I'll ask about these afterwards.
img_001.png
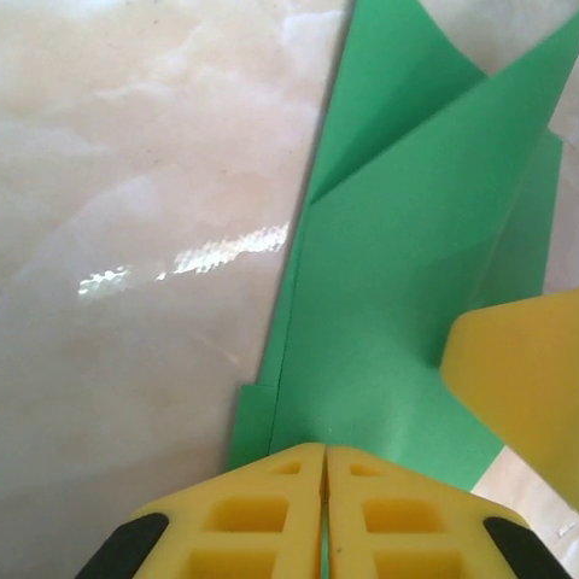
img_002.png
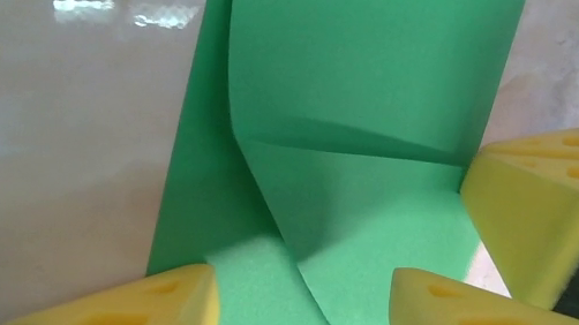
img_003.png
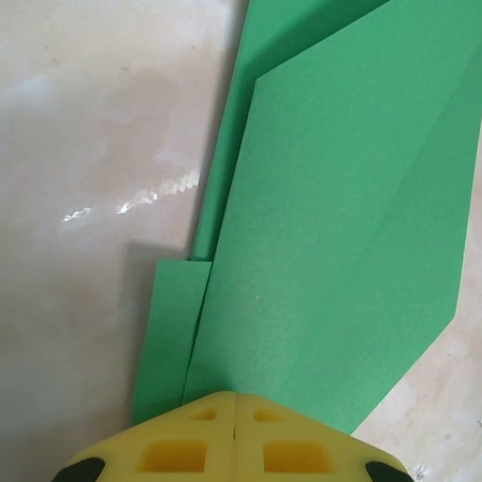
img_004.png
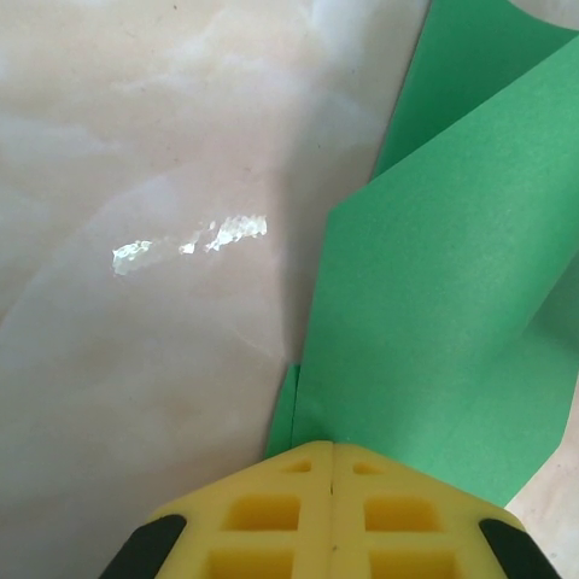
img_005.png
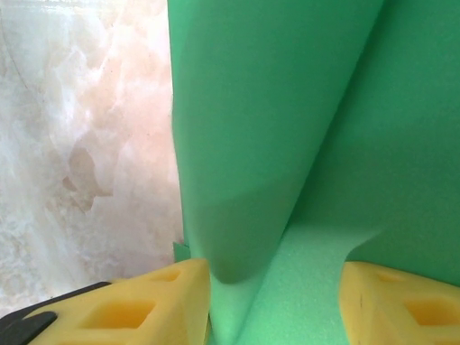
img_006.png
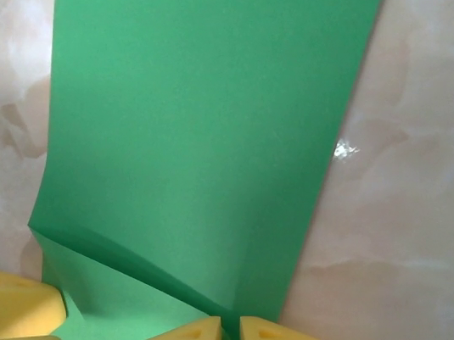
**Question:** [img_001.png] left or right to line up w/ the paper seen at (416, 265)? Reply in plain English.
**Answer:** Hmm, right.

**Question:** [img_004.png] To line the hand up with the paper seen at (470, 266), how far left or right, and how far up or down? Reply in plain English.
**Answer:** Needs 3 centimetres right and 4 centimetres up to point at the paper seen at (470, 266).

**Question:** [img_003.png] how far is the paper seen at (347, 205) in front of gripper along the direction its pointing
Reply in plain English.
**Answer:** The paper seen at (347, 205) is 3 centimetres ahead.

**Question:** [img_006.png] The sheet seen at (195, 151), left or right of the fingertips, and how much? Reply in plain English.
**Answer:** About 1 centimetre left, I think.

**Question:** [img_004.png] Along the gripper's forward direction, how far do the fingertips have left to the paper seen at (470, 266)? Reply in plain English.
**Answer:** The paper seen at (470, 266) is 2 centimetres ahead.

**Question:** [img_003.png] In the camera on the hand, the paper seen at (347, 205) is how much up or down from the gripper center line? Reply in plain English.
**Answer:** Approximately 4 centimetres up.

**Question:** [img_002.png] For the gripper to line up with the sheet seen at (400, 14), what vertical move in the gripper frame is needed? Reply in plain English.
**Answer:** 5 centimetres up relative to the gripper axis.

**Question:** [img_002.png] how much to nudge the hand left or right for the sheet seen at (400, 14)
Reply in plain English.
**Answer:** My estimate is 2 centimetres right.

